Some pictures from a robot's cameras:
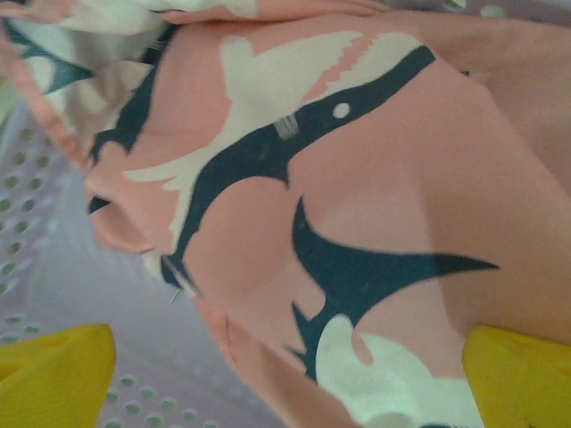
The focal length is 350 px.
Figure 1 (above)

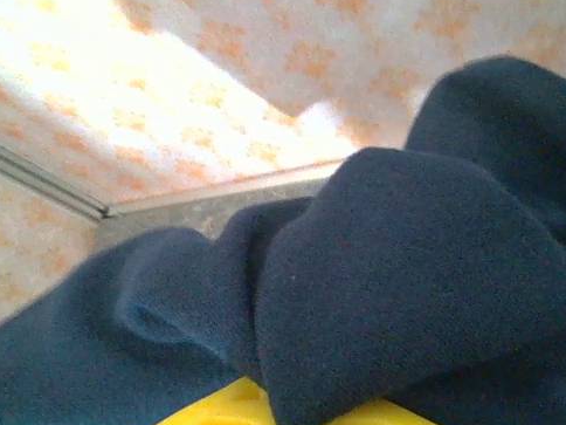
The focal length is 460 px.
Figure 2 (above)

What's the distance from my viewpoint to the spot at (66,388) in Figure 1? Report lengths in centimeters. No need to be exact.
approx. 7 cm
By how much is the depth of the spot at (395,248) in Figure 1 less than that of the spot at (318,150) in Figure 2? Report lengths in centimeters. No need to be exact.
52 cm
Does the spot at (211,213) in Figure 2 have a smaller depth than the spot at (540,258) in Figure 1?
nope
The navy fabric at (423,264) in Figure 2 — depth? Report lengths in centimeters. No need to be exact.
approx. 8 cm
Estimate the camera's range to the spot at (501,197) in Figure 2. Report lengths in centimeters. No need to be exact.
approx. 9 cm
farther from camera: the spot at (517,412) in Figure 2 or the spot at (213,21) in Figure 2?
the spot at (213,21) in Figure 2
